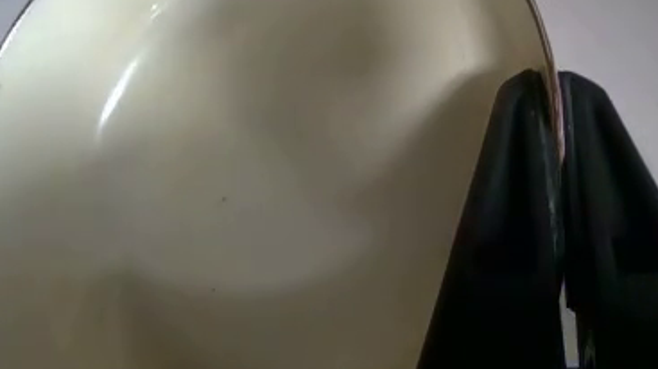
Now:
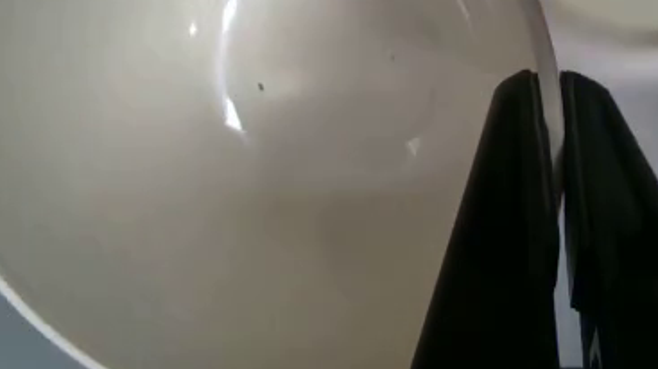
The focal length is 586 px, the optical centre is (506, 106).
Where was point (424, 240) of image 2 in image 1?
out of view
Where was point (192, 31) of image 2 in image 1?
out of view
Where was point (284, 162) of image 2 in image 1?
out of view
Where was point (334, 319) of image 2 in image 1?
out of view
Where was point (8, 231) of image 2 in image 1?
out of view
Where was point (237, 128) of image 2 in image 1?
out of view
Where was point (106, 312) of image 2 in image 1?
out of view
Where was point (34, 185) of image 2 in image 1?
out of view
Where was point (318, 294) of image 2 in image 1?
out of view
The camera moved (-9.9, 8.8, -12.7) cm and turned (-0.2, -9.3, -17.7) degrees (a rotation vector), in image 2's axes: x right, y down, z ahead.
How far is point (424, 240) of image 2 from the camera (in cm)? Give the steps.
Match in image 1: out of view, so can't triangulate
Depth: about 15.5 cm
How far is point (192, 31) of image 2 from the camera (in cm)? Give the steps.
Match in image 1: out of view, so can't triangulate
Depth: about 16.7 cm
